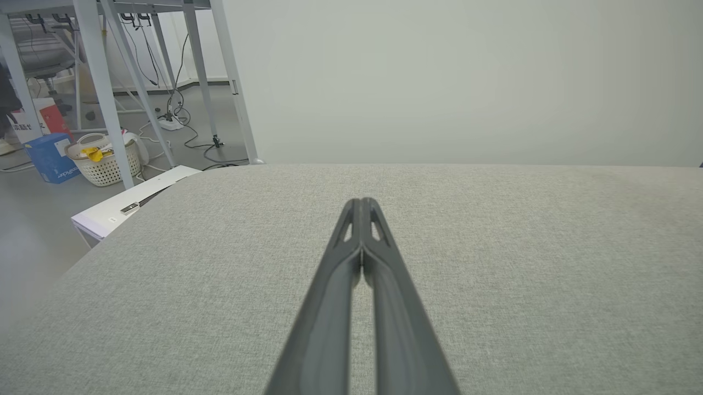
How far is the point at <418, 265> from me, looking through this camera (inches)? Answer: 9.7 inches
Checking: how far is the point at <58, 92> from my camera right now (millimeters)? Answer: 1979 millimeters
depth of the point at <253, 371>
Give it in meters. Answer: 0.180 meters
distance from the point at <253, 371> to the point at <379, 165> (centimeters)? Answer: 31.3 centimeters
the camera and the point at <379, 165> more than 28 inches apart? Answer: no
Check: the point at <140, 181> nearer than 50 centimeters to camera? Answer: no
